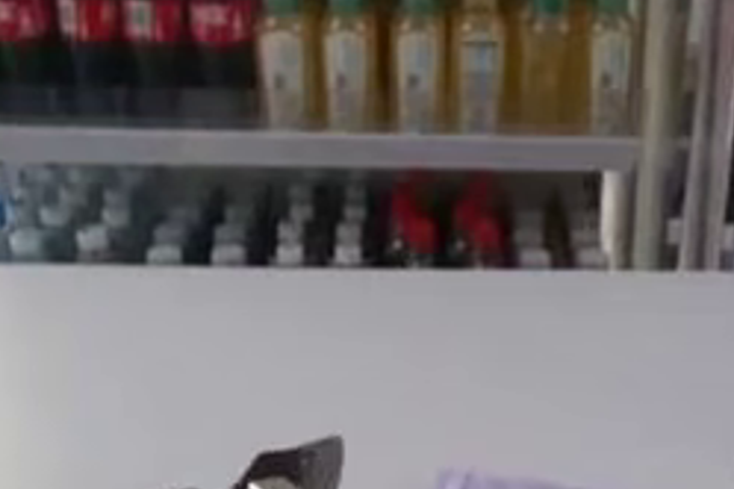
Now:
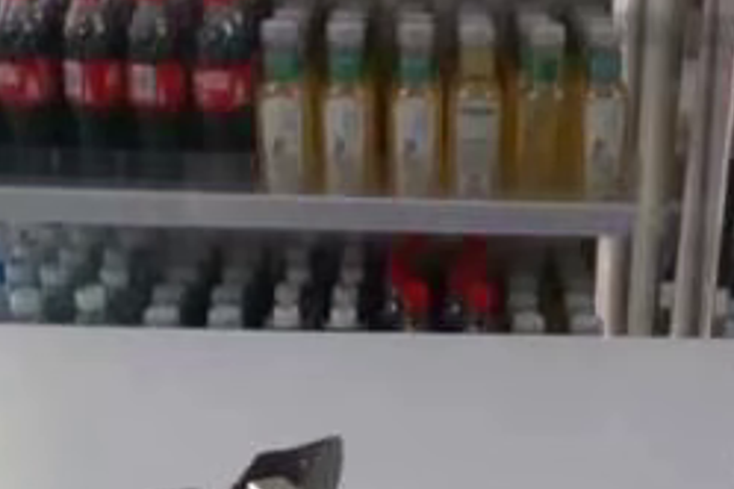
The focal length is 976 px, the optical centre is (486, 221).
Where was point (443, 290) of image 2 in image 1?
[448, 226]
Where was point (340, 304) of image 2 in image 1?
[344, 242]
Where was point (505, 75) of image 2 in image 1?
[509, 7]
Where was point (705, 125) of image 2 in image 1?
[714, 59]
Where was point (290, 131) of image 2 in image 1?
[290, 66]
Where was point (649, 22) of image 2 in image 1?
out of view
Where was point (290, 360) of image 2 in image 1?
[299, 298]
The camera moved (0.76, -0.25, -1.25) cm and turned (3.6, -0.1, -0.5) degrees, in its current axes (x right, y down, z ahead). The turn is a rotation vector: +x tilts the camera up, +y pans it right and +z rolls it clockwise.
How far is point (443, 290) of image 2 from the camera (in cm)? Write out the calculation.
Same point in image 1: (448, 226)
Lens distortion: small
Corrected for the turn = (448, 226) rotated by (-3.6, 0.1, 0.5) degrees = (449, 287)
Parallax in x = 449 − 443 = 6 px, too small to triangulate
Estimated depth ≈ 121.8 cm
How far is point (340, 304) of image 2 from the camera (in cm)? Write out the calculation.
Same point in image 1: (344, 242)
Lens distortion: small
Corrected for the turn = (344, 242) rotated by (-3.6, 0.1, 0.5) degrees = (345, 302)
Parallax in x = 345 − 340 = 5 px, too small to triangulate
Estimated depth ≈ 117.9 cm
